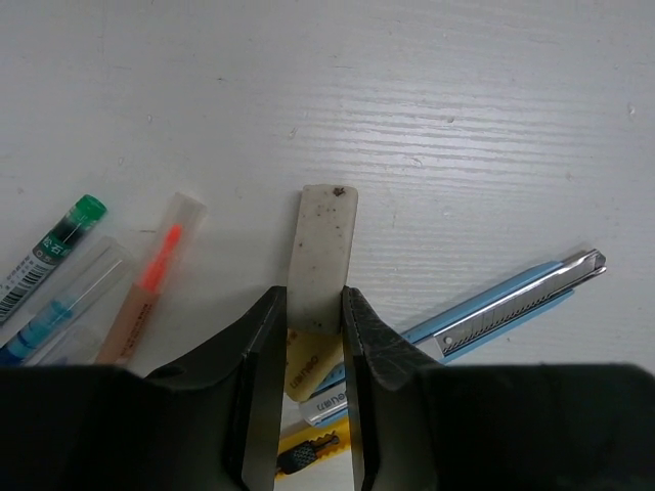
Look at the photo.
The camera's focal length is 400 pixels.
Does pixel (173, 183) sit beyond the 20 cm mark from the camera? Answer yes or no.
no

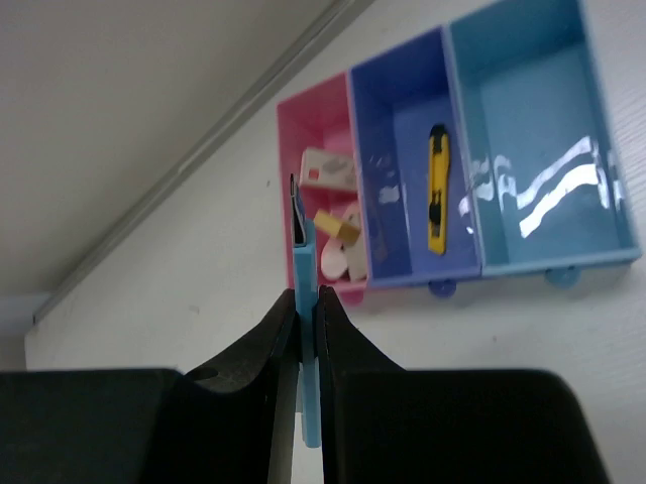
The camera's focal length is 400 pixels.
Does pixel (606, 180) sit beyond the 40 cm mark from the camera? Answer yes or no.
no

